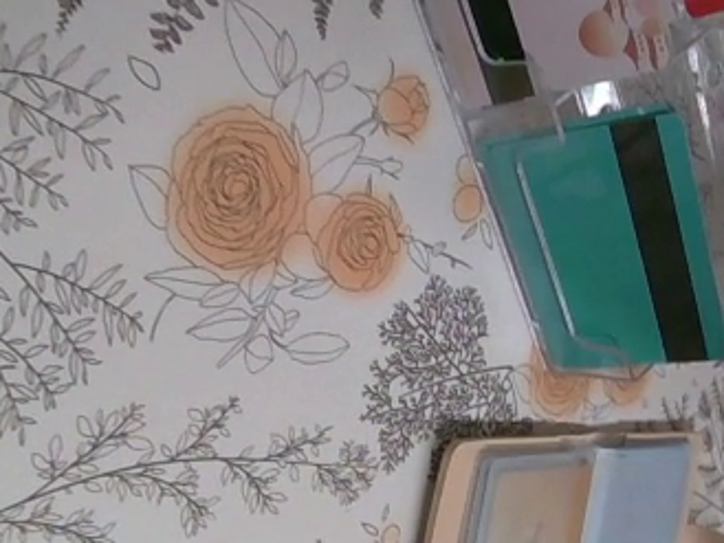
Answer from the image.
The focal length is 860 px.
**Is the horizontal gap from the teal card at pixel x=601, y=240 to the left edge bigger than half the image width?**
yes

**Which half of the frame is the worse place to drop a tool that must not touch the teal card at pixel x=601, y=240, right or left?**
right

